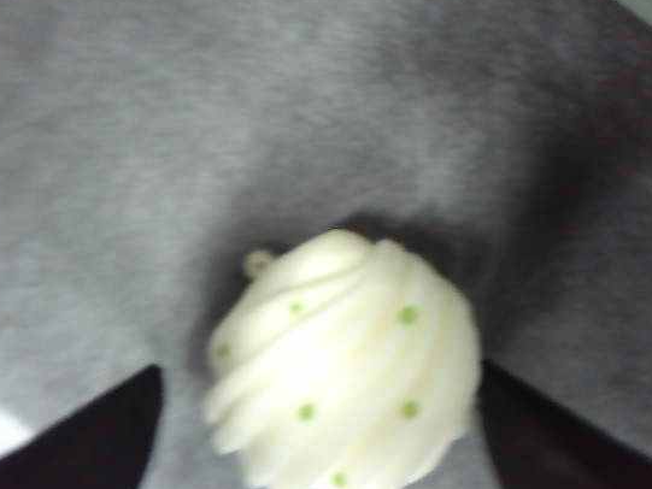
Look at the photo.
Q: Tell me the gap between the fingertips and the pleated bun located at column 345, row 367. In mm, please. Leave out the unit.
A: 27
